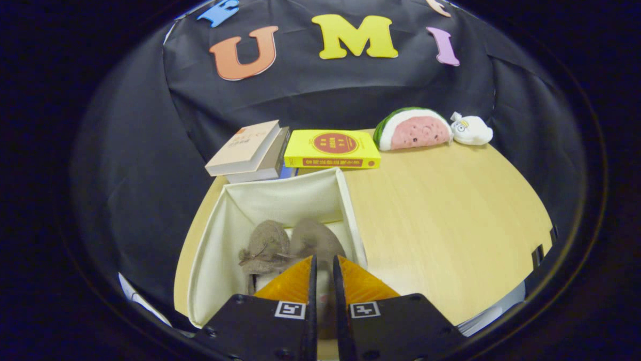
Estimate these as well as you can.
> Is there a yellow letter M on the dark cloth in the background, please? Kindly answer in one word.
Yes
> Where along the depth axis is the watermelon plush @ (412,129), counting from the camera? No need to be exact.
Roughly 458 millimetres.
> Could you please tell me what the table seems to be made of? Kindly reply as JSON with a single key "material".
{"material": "wood"}
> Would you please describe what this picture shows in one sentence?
A gripper reaches toward a cream box holding brown shoes on a light table, with books, a watermelon plush and a small white plush behind it, and colourful letters on a dark cloth in the background.
